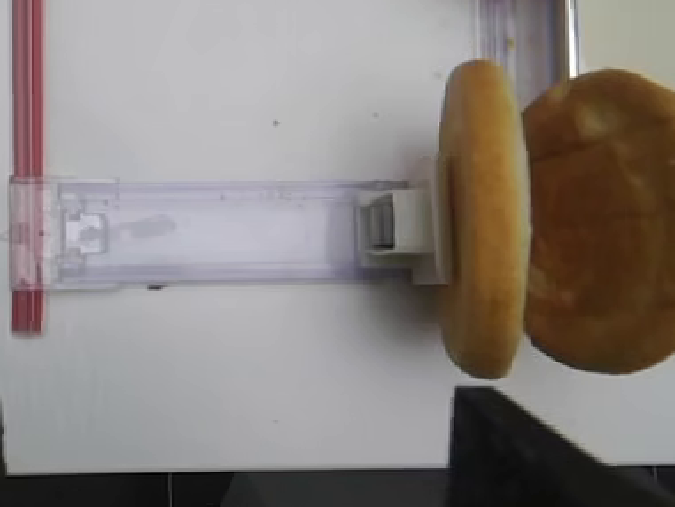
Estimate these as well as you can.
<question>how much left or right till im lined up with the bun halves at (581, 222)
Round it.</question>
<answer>right: 0.11m</answer>
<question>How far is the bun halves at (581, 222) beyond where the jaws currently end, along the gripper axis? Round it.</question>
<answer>roughly 0.14m</answer>
